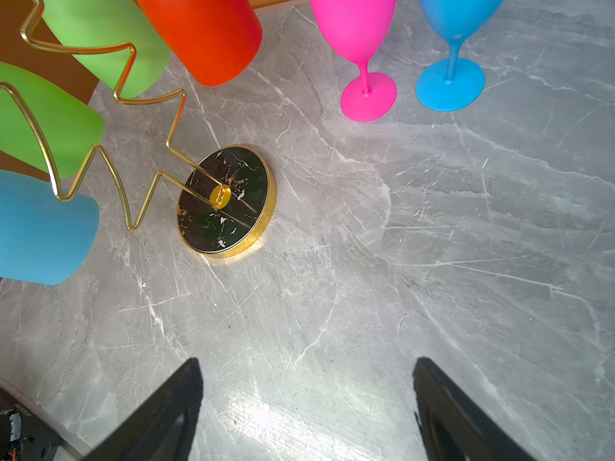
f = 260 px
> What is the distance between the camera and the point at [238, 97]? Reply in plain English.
Roughly 440 mm.
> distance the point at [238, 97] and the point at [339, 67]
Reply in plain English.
approx 177 mm
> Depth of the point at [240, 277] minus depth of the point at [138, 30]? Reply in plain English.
By about 93 mm.
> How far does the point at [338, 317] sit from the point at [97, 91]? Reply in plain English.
They're about 756 mm apart.
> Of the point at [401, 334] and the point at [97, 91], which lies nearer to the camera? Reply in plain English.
Closer: the point at [401, 334]
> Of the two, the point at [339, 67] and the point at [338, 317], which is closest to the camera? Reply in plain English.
The closer one is the point at [338, 317].
